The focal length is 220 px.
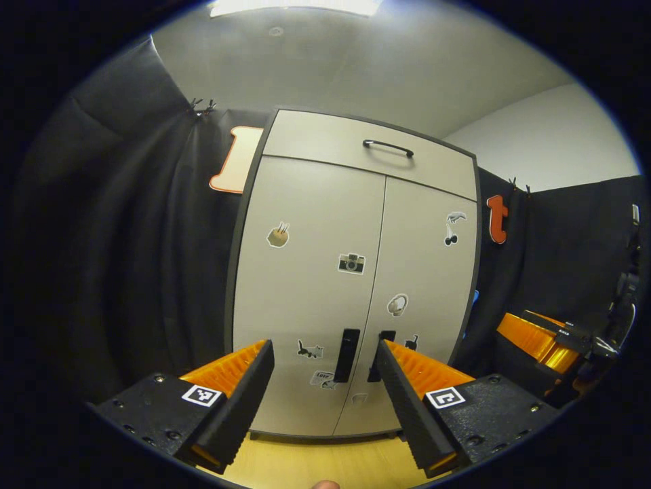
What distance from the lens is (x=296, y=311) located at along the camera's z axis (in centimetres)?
35.9

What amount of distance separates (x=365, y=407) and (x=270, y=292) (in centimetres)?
37.6

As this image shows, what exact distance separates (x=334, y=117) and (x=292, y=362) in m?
0.578

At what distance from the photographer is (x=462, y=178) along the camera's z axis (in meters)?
0.423

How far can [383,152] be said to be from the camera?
40.6 cm

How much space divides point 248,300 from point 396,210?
0.332 meters

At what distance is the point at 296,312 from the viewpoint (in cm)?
35.9

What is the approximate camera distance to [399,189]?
0.401m

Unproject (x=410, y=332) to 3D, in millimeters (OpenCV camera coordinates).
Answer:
(171, 201, 380)

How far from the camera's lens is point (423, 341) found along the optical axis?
38.1 cm

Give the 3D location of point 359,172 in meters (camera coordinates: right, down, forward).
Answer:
(0.065, -0.157, 0.395)

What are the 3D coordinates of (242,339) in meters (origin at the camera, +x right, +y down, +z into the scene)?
(-0.153, 0.196, 0.342)

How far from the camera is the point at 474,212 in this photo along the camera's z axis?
1.373 ft

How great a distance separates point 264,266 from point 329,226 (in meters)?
0.139

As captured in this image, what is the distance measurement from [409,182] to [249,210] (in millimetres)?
320

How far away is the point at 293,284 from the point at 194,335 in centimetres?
64.1

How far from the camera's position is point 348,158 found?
0.396 m

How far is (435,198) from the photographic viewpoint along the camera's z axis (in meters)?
0.409
